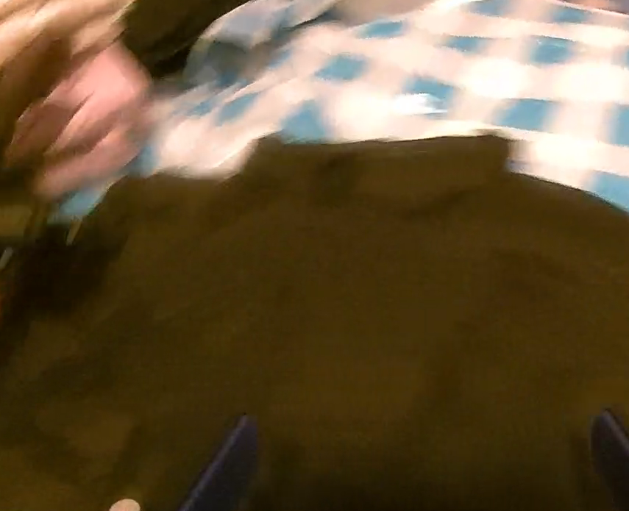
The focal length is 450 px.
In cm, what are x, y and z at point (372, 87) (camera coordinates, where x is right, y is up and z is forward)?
(6.0, 19.6, 50.4)

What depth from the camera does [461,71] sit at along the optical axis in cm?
49.1

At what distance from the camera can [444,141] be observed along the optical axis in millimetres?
328

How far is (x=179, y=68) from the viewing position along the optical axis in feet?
2.118

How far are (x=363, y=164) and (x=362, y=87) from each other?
8.22 inches

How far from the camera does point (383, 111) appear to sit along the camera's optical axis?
48.3cm

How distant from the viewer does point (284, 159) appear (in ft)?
1.201

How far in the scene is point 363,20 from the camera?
584mm

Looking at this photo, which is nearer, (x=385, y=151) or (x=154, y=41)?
(x=385, y=151)

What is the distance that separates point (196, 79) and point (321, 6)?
211mm

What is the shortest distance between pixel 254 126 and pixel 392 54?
0.623 feet

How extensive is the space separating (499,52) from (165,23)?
0.504 meters

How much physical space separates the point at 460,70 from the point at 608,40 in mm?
194

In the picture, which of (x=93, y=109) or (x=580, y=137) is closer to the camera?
(x=580, y=137)

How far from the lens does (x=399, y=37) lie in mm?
541

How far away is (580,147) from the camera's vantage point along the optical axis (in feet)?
1.167

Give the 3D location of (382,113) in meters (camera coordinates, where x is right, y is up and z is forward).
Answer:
(0.070, 0.157, 0.482)

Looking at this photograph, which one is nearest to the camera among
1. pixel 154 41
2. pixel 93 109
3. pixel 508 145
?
pixel 508 145

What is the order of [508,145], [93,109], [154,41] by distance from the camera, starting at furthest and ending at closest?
[154,41]
[93,109]
[508,145]

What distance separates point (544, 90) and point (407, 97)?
0.152m

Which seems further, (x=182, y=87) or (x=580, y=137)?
(x=182, y=87)

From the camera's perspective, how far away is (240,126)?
530 mm

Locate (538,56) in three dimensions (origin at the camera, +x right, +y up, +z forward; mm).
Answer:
(252, 246, 463)
